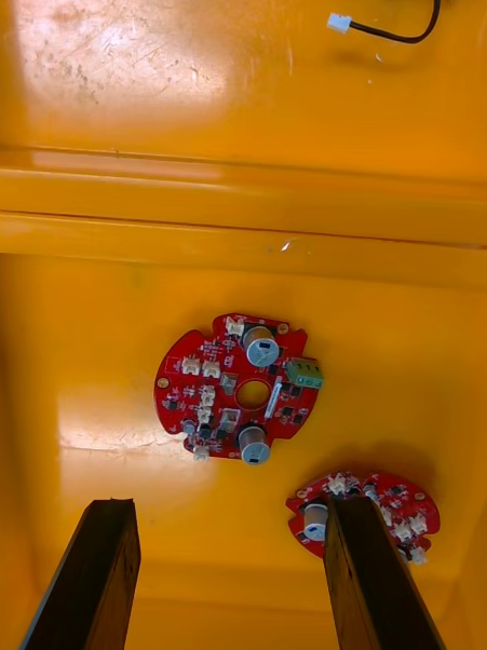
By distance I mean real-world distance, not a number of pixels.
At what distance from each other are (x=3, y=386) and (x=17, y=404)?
0.048ft

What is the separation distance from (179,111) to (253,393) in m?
0.15

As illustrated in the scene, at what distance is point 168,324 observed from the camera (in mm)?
231

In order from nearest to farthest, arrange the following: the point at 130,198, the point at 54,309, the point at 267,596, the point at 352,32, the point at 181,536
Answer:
1. the point at 130,198
2. the point at 352,32
3. the point at 54,309
4. the point at 181,536
5. the point at 267,596

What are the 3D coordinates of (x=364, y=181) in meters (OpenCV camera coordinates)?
(0.055, -0.065, 0.193)

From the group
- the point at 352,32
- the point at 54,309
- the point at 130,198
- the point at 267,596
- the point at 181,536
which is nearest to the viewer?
the point at 130,198

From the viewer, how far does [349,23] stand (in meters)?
0.15

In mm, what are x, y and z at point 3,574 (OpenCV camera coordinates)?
(-157, 164, 277)

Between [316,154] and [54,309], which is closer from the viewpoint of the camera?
[316,154]

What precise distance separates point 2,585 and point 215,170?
29.7cm

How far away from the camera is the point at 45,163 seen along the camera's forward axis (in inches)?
6.53

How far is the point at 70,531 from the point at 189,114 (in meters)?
0.28

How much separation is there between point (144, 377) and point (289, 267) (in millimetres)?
126

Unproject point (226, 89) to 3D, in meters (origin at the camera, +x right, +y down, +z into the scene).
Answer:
(-0.008, -0.107, 0.188)

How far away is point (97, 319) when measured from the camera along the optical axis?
0.755 feet

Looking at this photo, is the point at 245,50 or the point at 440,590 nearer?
the point at 245,50

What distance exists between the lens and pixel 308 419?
0.25 m

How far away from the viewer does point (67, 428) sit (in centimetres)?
25.7

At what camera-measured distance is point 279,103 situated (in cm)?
19.0

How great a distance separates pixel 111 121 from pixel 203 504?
0.761ft

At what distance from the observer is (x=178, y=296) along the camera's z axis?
8.85 inches

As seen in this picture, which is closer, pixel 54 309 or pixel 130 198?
pixel 130 198

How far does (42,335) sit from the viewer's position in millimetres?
234
